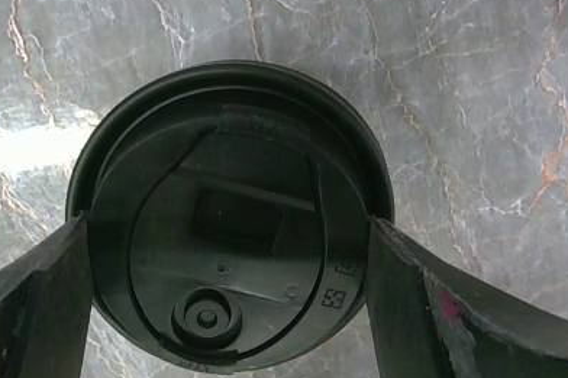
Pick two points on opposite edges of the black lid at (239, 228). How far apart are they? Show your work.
Physical span: about 8.5 cm
Endpoints: (188, 70), (282, 361)
Apparent span = sqrt((282 - 188)^2 + (361 - 70)^2) = 306 px
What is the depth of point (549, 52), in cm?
25.5
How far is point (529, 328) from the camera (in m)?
0.08
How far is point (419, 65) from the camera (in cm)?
24.9
